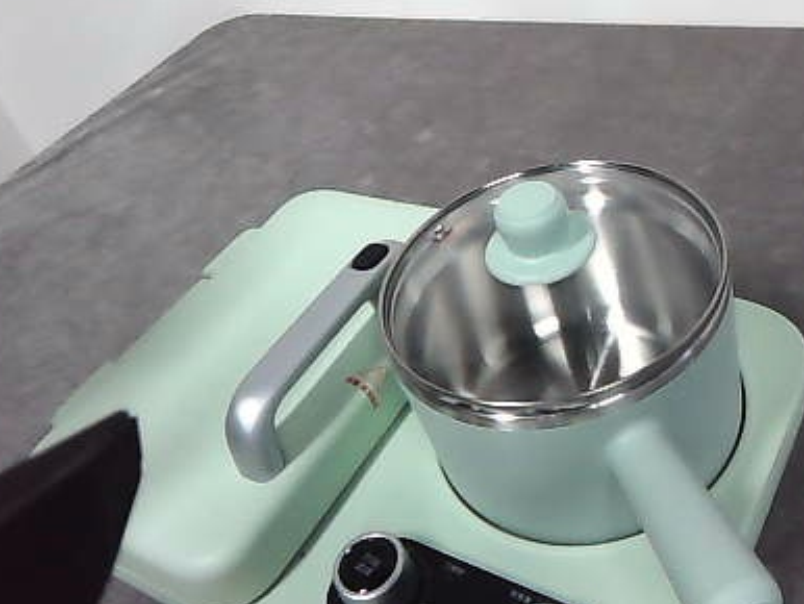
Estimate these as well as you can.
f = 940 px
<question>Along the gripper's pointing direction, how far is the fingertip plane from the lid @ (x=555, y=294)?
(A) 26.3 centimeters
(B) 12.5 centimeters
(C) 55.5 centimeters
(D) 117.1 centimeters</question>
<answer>(A)</answer>
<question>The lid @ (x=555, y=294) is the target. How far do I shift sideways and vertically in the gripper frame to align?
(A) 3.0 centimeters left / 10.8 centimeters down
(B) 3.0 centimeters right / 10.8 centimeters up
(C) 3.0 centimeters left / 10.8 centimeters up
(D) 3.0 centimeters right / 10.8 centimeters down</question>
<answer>(D)</answer>
